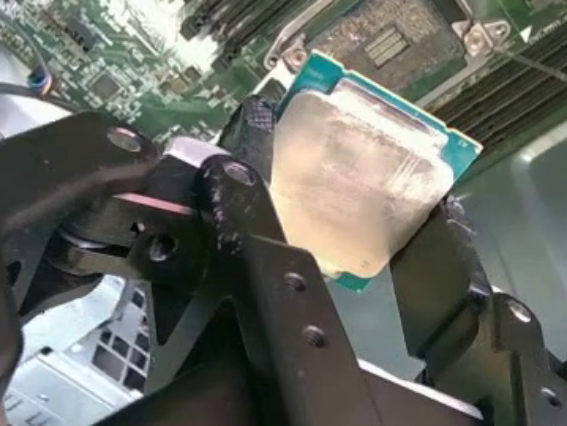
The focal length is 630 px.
closer one? the spot at pixel [212, 316] / the spot at pixel [386, 109]
spot at pixel [212, 316]
Check if the cpu located at [359, 185] is closer to camera than the spot at pixel [523, 358]. Return a boolean.
False
Need depth of the spot at pixel [417, 201] from the camera. In mm, please.
142
Roughly how much farther back than the spot at pixel [422, 420] is the spot at pixel [76, 48] in mm?
227
Next, the distance between the cpu located at [359, 185] and the spot at pixel [386, 109]. In mm, please.
18
Please report the distance between the lens and the spot at pixel [419, 218]. In mm, please.
144
